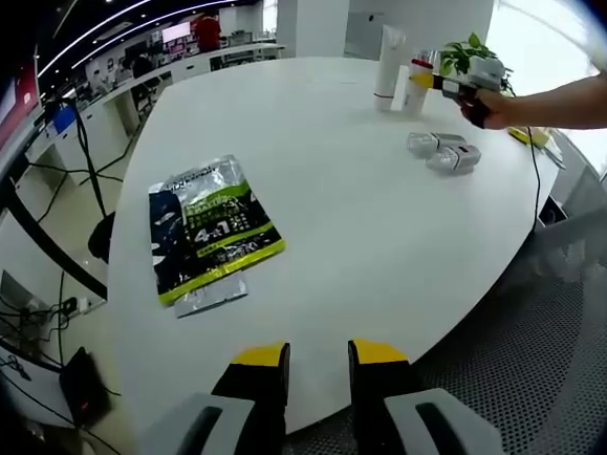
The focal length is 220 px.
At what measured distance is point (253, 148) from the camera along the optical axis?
28.0cm

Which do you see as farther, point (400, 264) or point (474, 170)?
point (474, 170)

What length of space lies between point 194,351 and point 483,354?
0.228 meters

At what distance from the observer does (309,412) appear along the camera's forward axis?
10.3 centimetres

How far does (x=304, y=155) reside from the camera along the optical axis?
26.8 cm

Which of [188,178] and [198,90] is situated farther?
[198,90]

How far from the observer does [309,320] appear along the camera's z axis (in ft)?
0.475

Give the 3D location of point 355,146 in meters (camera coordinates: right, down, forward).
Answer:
(0.071, -0.113, 0.286)

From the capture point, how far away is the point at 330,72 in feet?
2.026

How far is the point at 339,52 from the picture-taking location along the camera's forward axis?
2.260 metres

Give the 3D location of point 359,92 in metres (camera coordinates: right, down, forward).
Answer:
(0.131, -0.335, 0.463)

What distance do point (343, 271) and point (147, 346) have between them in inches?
6.79

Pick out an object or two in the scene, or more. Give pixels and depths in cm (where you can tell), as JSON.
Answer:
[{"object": "grey mesh chair", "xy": [516, 374]}, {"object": "potted plant", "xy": [463, 51]}, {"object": "pump bottle", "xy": [414, 101], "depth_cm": 36.3}, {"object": "white oval table", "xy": [348, 217], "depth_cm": 20.3}, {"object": "tube", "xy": [389, 62], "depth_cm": 30.3}]

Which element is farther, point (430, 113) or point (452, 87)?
point (430, 113)

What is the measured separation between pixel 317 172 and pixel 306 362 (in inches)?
7.56

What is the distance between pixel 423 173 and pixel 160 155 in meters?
0.389

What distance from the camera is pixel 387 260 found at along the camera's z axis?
0.572 ft

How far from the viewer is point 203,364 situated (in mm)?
121
